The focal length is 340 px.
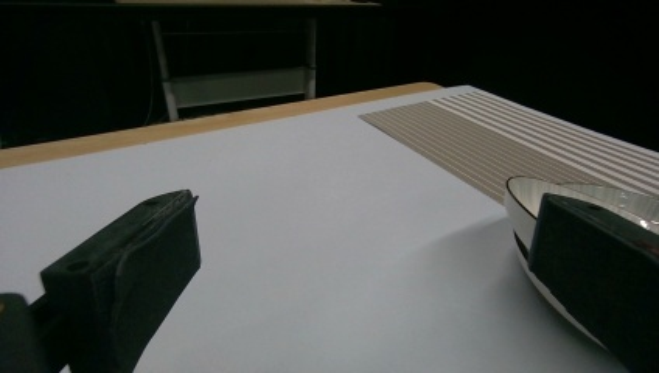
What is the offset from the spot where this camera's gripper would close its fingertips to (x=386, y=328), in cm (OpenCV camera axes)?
(2.7, 8.4, 10.3)

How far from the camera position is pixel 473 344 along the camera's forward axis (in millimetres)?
211

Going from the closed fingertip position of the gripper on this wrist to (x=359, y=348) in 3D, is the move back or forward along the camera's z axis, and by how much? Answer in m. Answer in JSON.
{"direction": "forward", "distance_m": 0.090}

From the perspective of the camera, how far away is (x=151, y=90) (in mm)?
1555

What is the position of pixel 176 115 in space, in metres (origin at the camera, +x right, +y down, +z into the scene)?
(-0.725, -0.337, 1.589)

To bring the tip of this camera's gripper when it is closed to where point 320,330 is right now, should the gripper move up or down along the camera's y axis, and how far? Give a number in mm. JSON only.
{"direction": "down", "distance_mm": 83}

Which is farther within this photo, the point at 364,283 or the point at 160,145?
the point at 160,145

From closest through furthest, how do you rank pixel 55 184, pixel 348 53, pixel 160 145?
pixel 55 184
pixel 160 145
pixel 348 53

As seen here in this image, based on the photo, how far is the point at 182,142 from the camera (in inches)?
16.28

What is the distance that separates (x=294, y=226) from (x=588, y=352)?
22.2cm

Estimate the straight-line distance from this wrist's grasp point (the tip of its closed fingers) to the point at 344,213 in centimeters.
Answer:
20.1

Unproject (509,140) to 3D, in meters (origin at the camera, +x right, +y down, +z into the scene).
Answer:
(0.248, -0.064, 0.465)

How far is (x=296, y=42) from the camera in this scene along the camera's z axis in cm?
174.8

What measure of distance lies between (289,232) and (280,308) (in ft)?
0.249

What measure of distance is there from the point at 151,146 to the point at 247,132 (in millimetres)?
116

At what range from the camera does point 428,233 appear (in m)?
0.297

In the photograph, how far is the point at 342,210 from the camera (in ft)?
1.043

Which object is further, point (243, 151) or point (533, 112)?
point (533, 112)

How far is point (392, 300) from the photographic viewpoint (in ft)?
0.771

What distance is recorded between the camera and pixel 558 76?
31.36 inches

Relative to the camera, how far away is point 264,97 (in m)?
1.770

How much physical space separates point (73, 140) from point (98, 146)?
0.051 metres

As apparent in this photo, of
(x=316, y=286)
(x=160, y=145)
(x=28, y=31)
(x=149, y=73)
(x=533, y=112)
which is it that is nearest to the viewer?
(x=316, y=286)

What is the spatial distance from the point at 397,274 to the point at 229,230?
142 mm

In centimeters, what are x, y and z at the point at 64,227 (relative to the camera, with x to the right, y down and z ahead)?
(-21.9, 3.4, 27.6)

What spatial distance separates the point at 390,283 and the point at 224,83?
62.95 inches

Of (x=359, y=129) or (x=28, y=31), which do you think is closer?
(x=359, y=129)
